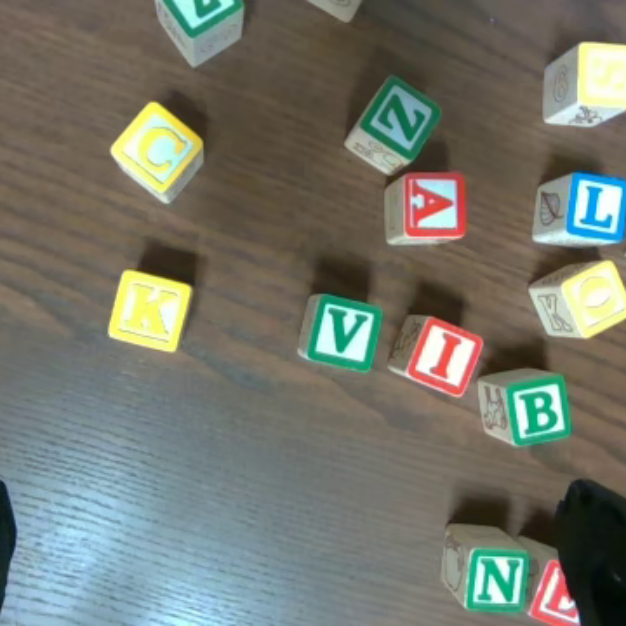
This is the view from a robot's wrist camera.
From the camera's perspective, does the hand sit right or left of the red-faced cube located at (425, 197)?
left
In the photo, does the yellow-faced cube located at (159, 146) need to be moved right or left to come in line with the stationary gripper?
right
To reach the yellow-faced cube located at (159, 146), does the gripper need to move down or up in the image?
up
